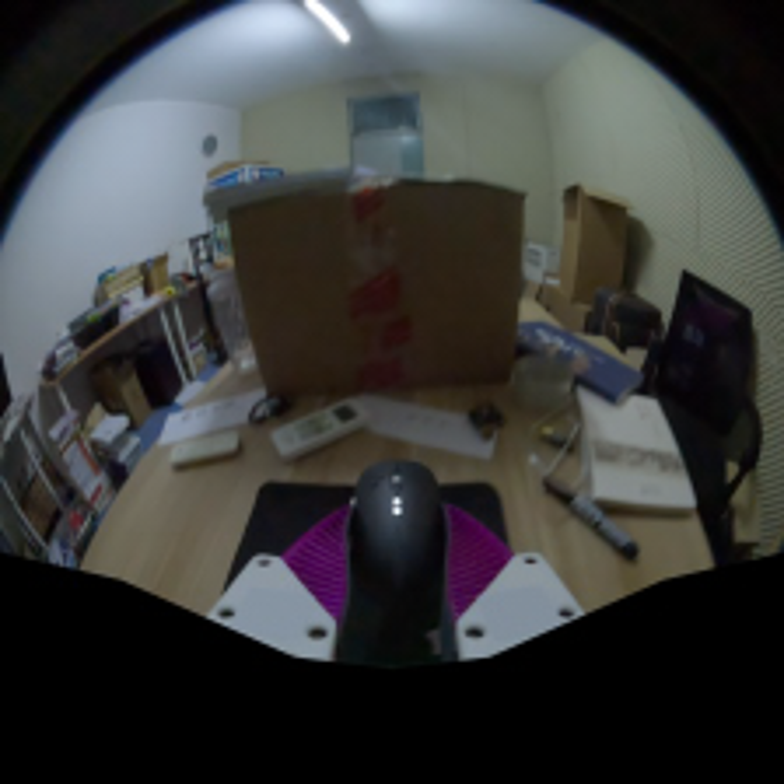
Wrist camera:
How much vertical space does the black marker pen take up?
1.7 centimetres.

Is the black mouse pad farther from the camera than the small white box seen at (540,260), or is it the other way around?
The small white box.

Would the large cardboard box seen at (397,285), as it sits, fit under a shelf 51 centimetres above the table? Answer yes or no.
Yes.

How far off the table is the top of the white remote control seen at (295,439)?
1.8 centimetres.

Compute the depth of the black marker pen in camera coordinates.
24.8 centimetres.

